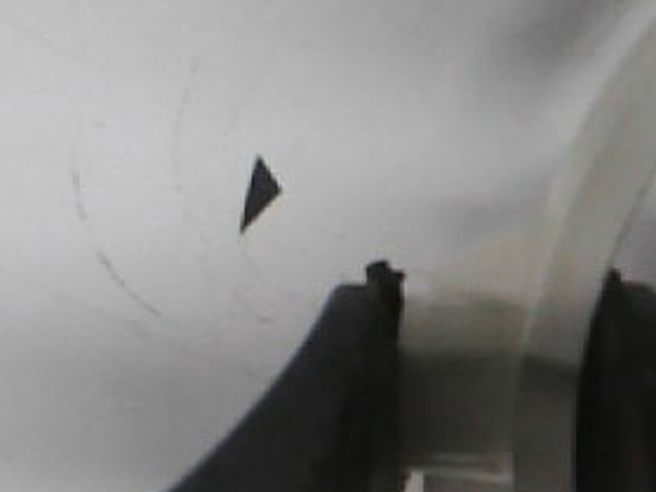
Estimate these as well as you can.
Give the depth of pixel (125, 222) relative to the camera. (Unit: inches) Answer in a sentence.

Pixel (125, 222) has a depth from the camera of 6.7 inches.

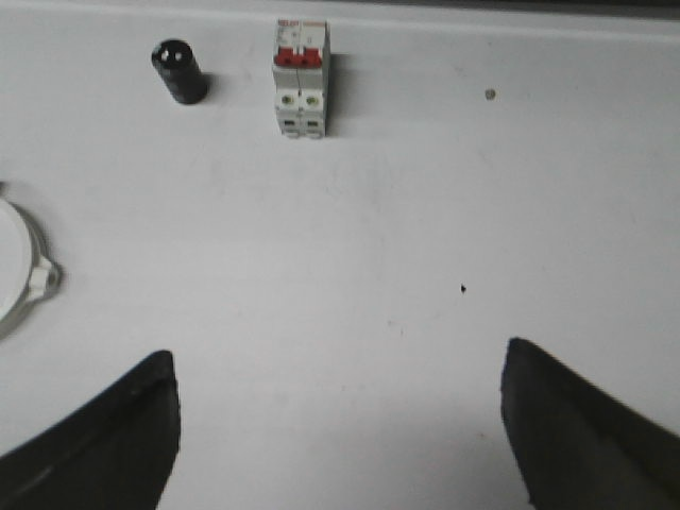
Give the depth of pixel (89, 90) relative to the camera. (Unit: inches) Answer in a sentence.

Pixel (89, 90) has a depth from the camera of 16.8 inches.

